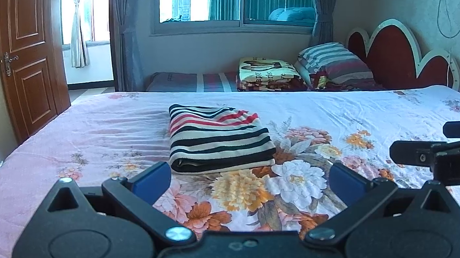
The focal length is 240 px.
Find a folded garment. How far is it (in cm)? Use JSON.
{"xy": [218, 139], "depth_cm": 50.5}
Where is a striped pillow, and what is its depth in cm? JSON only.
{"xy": [336, 64], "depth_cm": 180.6}
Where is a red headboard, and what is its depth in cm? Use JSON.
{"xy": [395, 58], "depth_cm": 171.2}
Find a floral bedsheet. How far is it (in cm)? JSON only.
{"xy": [94, 133], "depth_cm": 55.5}
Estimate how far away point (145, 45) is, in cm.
205.7
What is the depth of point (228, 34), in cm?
218.9
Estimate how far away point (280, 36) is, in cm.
229.4
